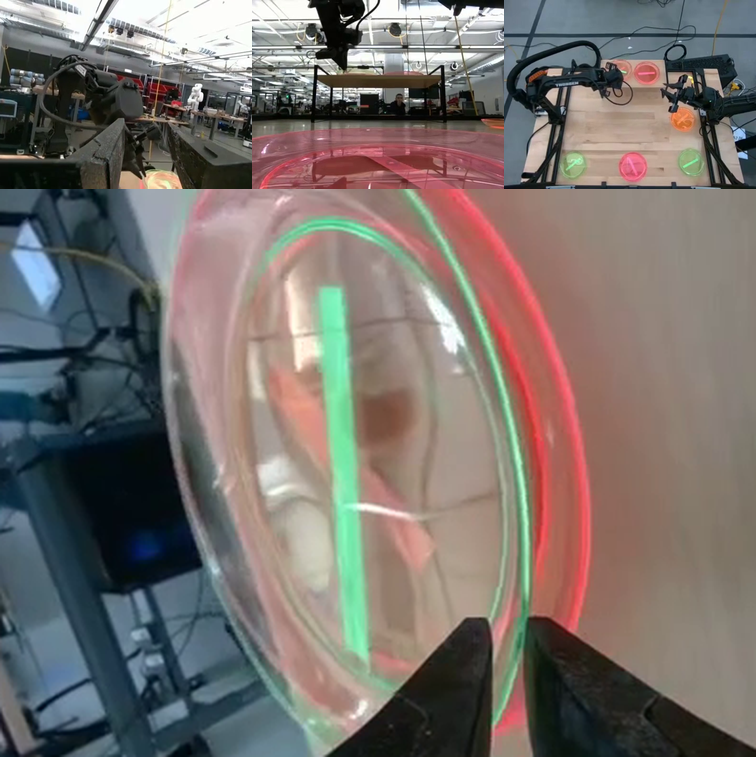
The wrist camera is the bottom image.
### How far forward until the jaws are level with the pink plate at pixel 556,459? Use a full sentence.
The pink plate at pixel 556,459 lies ahead of the gripper tips, along the gripper axis, by 2 cm.

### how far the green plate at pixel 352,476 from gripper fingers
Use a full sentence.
The distance separating the green plate at pixel 352,476 from the fingertips is 7 cm.

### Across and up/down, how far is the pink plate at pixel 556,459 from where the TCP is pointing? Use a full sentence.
The planar move that aligns the end effector with the pink plate at pixel 556,459 is 1 cm right and 3 cm up.

